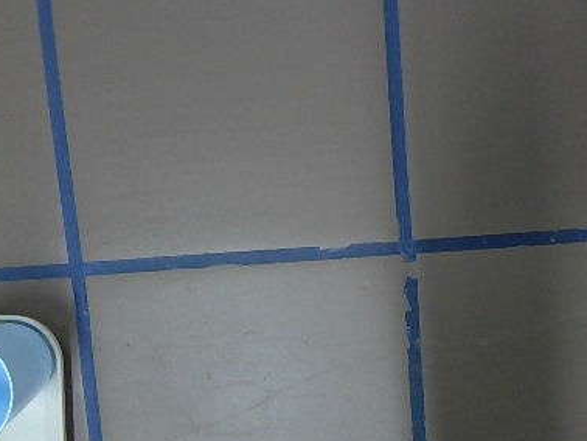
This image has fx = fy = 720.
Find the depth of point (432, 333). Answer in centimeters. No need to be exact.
I'd say 52 centimeters.
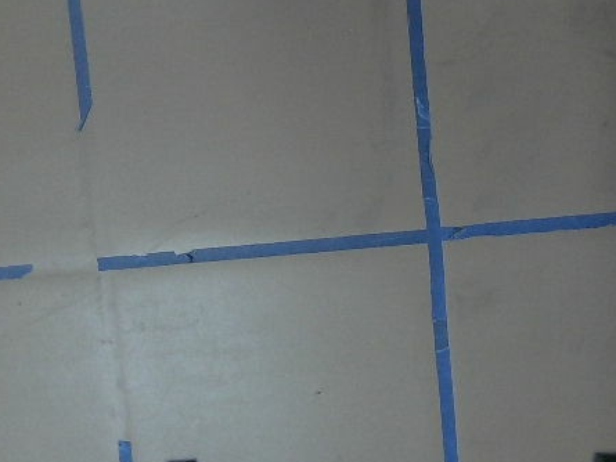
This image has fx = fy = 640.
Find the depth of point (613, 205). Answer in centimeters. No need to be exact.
I'd say 44 centimeters.
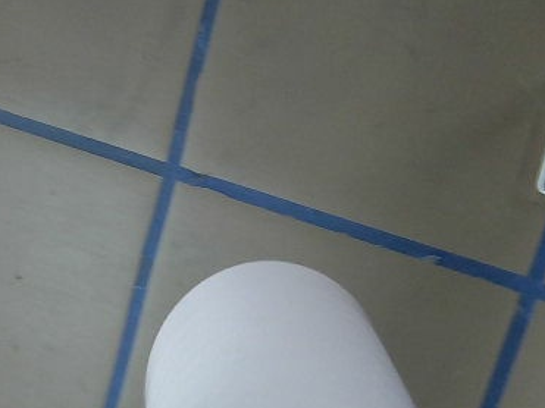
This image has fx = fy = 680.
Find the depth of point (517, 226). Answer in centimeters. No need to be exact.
I'd say 41 centimeters.
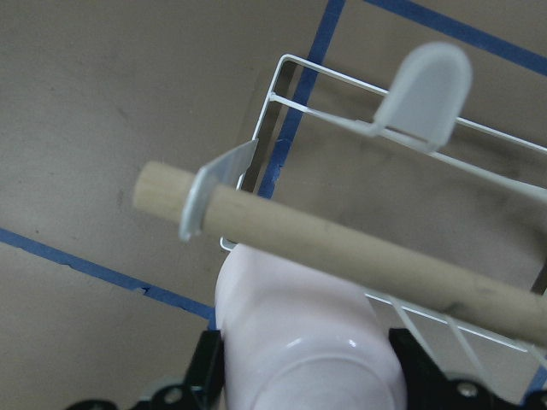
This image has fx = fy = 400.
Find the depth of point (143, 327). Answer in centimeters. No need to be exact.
I'd say 30 centimeters.
